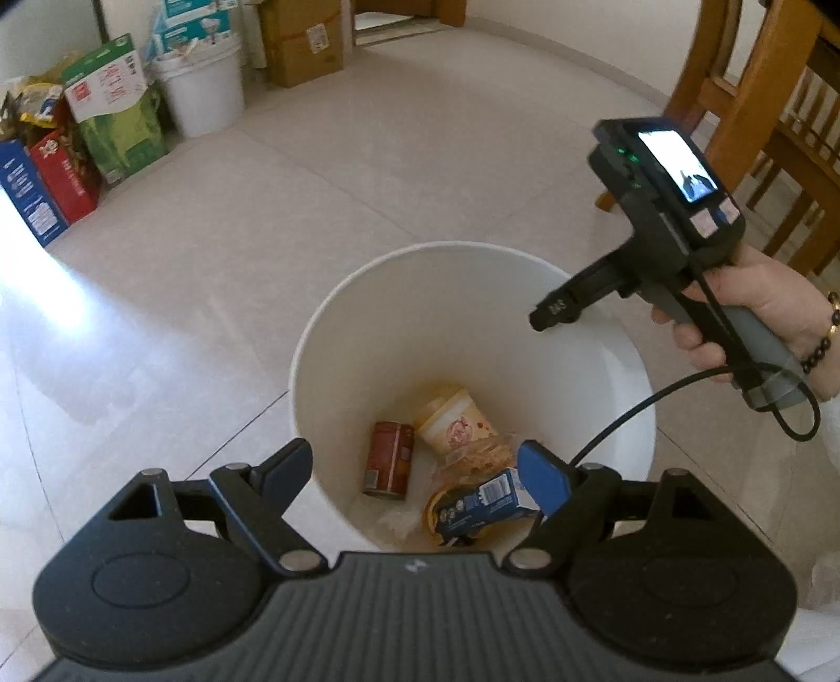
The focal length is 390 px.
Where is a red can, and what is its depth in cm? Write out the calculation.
Position in the image: (389, 461)
Opposite edges: (367, 457), (411, 464)
Apparent size = √((411 - 367)² + (464 - 457)²) = 45 px
True size ≈ 4.8 cm
Depth = focal length × true size / apparent size = 390 × 4.8 / 45 = 41.6 cm
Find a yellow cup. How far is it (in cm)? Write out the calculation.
Position in the image: (453, 419)
Opposite edges: (418, 437), (479, 410)
Apparent size = √((479 - 418)² + (437 - 410)²) = 67 px
True size ≈ 7.3 cm
Depth = focal length × true size / apparent size = 390 × 7.3 / 67 = 42.5 cm
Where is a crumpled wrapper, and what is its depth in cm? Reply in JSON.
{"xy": [478, 457], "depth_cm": 38.6}
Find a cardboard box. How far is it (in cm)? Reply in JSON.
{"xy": [305, 42], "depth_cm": 86.5}
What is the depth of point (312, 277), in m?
0.58
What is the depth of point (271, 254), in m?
0.61
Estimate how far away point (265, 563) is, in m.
0.06
